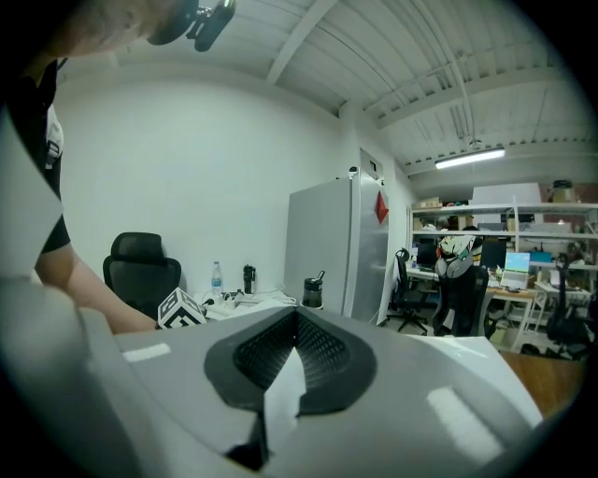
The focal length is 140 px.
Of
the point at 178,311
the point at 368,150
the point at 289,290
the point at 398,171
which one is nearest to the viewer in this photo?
the point at 178,311

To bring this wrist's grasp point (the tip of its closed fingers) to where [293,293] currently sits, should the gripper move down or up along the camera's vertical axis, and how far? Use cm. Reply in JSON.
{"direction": "down", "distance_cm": 32.8}

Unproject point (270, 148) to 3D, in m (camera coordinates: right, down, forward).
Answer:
(-0.223, -0.724, 1.028)

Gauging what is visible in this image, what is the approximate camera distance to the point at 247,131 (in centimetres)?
92.3

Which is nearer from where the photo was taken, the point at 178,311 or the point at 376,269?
the point at 178,311

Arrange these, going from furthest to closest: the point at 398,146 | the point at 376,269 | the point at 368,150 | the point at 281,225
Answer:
1. the point at 398,146
2. the point at 368,150
3. the point at 281,225
4. the point at 376,269

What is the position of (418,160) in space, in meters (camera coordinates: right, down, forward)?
(2.470, -1.599, 2.156)

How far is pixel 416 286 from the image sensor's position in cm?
193.9

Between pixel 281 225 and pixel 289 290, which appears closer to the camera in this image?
pixel 289 290

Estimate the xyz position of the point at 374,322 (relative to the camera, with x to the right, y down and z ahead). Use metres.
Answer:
(0.551, 0.614, 0.856)

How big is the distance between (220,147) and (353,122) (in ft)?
4.56

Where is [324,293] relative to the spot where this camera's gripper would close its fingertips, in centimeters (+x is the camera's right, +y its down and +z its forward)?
(15.1, 24.8, 61.6)

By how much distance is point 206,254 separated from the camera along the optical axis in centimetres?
83.4

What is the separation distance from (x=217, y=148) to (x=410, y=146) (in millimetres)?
2948

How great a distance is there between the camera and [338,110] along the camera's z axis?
1.42 m

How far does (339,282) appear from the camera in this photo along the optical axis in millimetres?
659

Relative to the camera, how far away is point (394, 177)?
1.68m

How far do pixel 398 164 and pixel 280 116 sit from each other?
8.367 feet

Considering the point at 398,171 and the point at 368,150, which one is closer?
the point at 368,150

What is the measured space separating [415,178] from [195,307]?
4.03 metres

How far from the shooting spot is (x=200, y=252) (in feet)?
2.67

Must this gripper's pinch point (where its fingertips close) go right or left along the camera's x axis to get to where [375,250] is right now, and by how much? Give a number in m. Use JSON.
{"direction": "right", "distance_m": 0.435}

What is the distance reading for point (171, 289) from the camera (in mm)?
641

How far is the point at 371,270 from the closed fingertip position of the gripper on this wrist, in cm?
73.2

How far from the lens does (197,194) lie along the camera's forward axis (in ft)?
2.60

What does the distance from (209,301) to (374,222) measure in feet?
3.20

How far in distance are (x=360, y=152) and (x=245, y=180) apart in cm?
116.7
